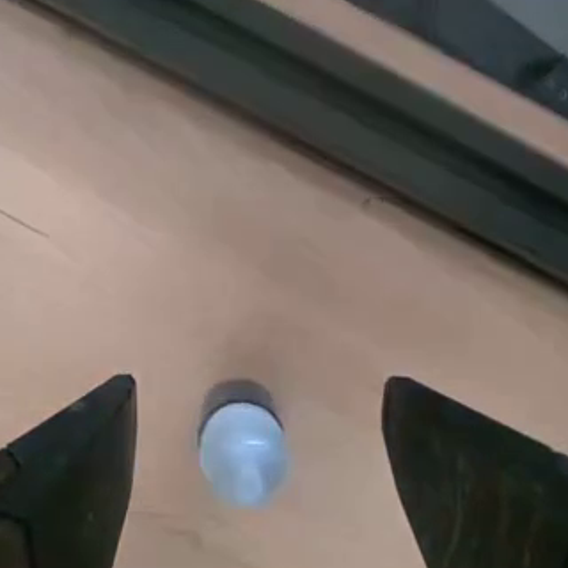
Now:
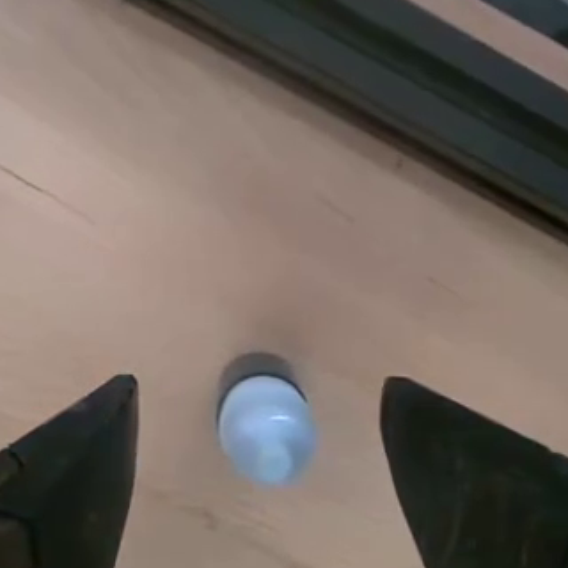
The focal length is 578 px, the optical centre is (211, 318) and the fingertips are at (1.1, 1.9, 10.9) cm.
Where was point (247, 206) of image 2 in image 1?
[227, 243]
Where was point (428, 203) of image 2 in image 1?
[397, 239]
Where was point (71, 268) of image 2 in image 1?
[60, 301]
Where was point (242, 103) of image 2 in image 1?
[224, 150]
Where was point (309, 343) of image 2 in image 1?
[287, 371]
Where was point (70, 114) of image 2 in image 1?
[61, 159]
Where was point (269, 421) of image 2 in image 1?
[247, 446]
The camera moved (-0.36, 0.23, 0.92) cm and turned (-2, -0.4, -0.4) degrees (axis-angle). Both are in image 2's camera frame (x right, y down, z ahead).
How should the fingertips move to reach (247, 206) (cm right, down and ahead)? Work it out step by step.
In image 1: (227, 243)
Lens distortion: small
Corrected for the turn = (227, 243) rotated by (2, 0.4, 0.4) degrees = (232, 222)
Shift in y = 222 - 206 = 16 px
Pixels from centre = 222 - 318 = -96 px
Depth = (focal length * move down - pixels from centre * move ahead) / shift = (578 * 0.23 - (-96) * 0.92) / 16 = (132.94 - (-88.32)) / 16 = 221.26 / 16 = 13.8 cm
Right of the camera = (x - centre x) * depth / focal length = (247 - 211) * 13.8 / 578 = 0.9 cm
Down from the camera = (y - centre y) * depth / focal length = (206 - 318) * 13.8 / 578 = -2.7 cm
From the fingertips = (right, down, depth) - fingertips = (0.9, -2.7, 13.8) - (1.1, 1.9, 10.9) = (-0.2, -4.6, 2.9) cm
Between the fingers? no
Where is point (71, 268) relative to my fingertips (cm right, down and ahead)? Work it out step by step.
In image 1: (60, 301)
Lens distortion: small
Corrected for the turn = (60, 301) rotated by (2, 0.4, 0.4) degrees = (64, 280)
Shift in y = 280 - 268 = 12 px
Pixels from centre = 280 - 318 = -38 px
Depth = (focal length * move down - pixels from centre * move ahead) / shift = (578 * 0.23 - (-38) * 0.92) / 12 = (132.94 - (-34.96)) / 12 = 167.9 / 12 = 14.0 cm
Right of the camera = (x - centre x) * depth / focal length = (71 - 211) * 14.0 / 578 = -3.4 cm
Down from the camera = (y - centre y) * depth / focal length = (268 - 318) * 14.0 / 578 = -1.2 cm
From the fingertips = (right, down, depth) - fingertips = (-3.4, -1.2, 14.0) - (1.1, 1.9, 10.9) = (-4.5, -3.1, 3.1) cm
Between the fingers? no
